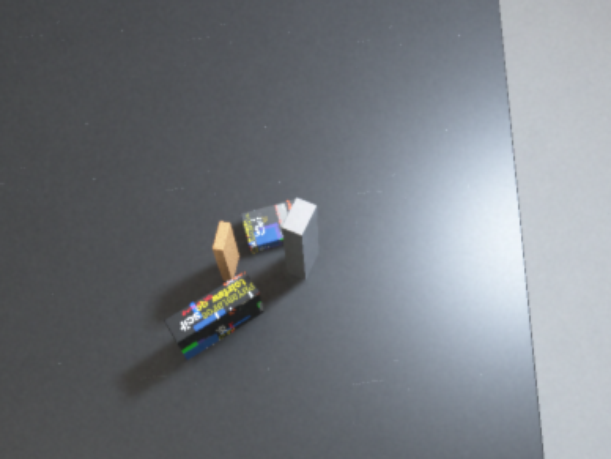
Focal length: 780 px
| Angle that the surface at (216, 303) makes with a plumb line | 90° |
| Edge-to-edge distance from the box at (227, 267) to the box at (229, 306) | 2 cm |
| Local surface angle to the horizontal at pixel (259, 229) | 0° |
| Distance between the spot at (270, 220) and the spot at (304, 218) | 12 cm |
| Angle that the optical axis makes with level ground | 65° |
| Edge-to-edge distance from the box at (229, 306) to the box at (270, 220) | 4 cm |
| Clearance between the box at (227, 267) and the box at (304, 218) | 6 cm |
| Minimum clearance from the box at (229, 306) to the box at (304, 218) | 4 cm |
